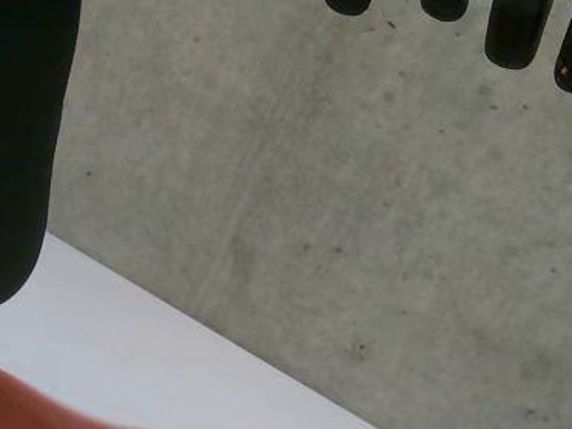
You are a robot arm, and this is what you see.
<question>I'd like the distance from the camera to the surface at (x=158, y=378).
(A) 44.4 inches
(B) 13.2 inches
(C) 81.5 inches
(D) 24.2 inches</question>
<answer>D</answer>
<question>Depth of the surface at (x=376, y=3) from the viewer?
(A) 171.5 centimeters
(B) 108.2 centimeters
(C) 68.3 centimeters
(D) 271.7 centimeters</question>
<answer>C</answer>
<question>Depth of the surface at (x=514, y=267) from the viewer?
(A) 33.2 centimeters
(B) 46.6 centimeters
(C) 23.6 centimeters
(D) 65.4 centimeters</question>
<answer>D</answer>
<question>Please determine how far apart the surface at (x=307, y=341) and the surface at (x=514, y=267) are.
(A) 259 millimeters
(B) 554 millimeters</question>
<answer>A</answer>
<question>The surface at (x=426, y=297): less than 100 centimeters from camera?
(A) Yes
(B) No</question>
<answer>A</answer>
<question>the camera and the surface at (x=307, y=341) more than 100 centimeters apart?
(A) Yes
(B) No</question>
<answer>B</answer>
